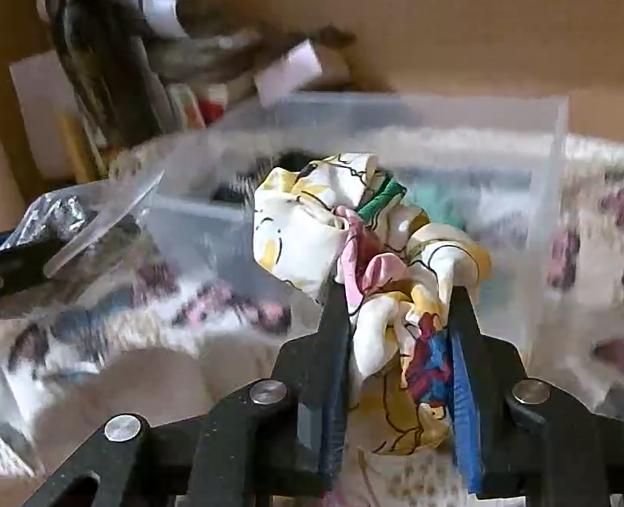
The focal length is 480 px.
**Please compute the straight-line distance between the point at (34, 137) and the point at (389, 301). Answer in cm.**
52.9 centimeters.

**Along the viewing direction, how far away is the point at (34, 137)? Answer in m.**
0.481 meters.

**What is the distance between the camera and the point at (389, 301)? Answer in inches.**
4.2 inches.

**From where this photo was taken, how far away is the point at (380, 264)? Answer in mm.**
112 millimeters.

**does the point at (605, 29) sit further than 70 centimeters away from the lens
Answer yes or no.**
No.

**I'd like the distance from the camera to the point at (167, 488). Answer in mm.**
76 millimeters.

